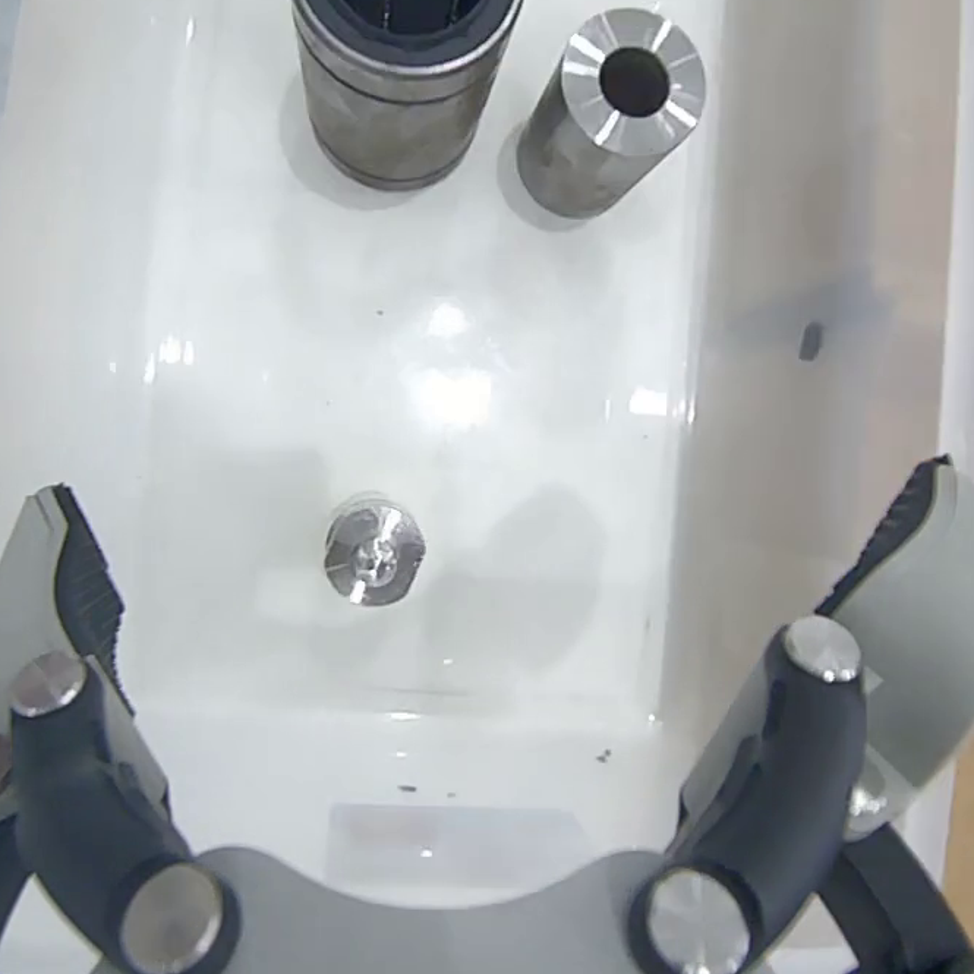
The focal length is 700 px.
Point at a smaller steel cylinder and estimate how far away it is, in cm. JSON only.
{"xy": [610, 113], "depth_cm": 17.3}
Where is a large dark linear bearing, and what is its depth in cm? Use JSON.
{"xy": [403, 41], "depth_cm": 14.8}
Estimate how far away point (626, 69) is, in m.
0.18
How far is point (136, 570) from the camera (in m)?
0.21
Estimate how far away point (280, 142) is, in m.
0.21
